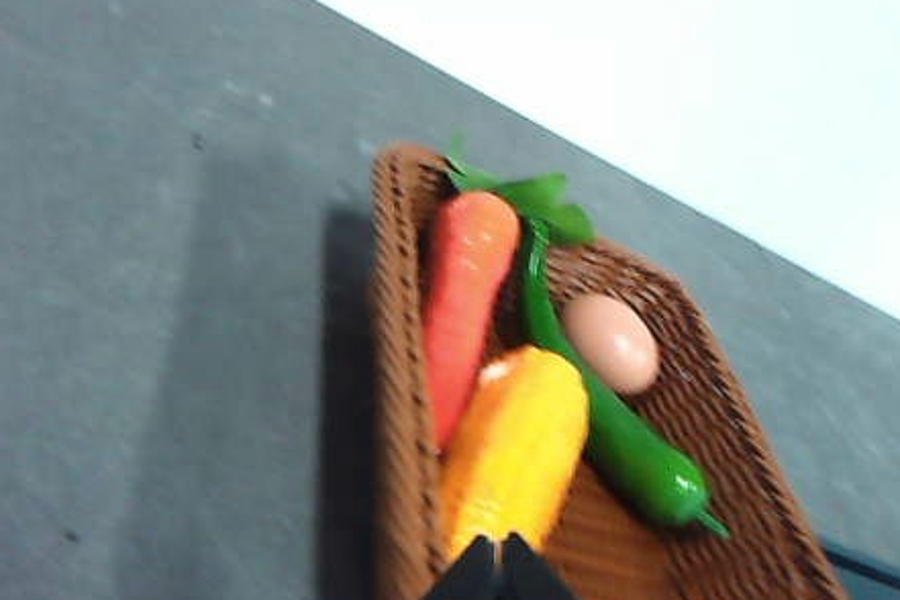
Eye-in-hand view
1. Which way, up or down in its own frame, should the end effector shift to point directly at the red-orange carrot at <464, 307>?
down
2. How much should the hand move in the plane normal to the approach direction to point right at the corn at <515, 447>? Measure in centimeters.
right: 0.5, then down: 7.7
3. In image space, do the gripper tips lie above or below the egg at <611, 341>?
Below.
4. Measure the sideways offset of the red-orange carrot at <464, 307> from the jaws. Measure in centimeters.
left: 1.6
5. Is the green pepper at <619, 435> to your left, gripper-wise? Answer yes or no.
No.
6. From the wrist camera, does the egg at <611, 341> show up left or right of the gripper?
right
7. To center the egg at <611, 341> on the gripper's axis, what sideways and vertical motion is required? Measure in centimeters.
right: 5.4, then down: 9.2
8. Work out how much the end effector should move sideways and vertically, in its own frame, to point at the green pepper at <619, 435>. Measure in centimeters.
right: 5.2, then down: 11.4
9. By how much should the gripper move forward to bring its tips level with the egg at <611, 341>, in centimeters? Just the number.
32.4
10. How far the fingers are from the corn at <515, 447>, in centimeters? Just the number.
19.7
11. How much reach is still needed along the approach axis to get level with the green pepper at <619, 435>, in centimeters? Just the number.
26.3
